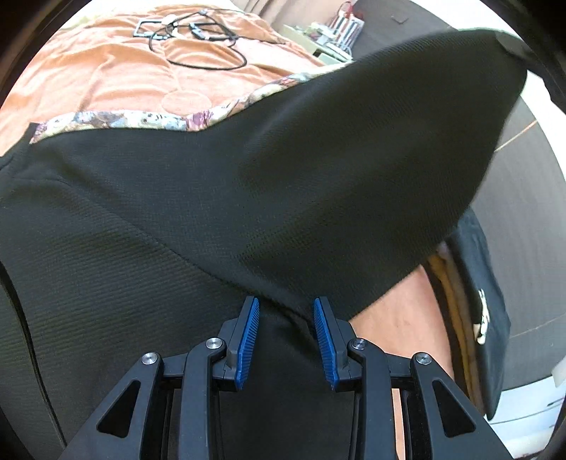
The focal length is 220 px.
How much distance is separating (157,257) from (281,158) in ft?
0.310

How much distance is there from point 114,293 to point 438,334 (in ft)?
1.020

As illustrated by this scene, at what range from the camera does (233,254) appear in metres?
0.128

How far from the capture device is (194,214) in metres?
0.129

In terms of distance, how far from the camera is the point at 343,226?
0.115 meters

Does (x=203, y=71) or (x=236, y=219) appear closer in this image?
(x=236, y=219)

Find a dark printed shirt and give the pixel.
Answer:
(484, 318)

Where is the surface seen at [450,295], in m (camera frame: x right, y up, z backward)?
(0.197, -0.061, -0.199)

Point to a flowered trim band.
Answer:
(123, 119)

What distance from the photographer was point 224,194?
0.136 metres

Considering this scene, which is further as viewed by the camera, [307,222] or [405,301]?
[405,301]

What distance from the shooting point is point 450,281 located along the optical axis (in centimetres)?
19.6

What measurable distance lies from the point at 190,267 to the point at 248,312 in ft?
0.149

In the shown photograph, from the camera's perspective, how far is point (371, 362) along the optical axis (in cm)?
6.4

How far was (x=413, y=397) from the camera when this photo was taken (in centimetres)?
5.2

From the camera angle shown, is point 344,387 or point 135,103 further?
point 135,103

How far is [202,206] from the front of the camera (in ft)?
0.434

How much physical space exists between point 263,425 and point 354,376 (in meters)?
0.074

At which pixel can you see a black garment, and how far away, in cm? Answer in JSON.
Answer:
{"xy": [212, 195], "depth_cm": 13.6}

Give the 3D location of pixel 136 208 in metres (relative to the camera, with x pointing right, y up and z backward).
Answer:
(-0.092, 0.022, -0.111)
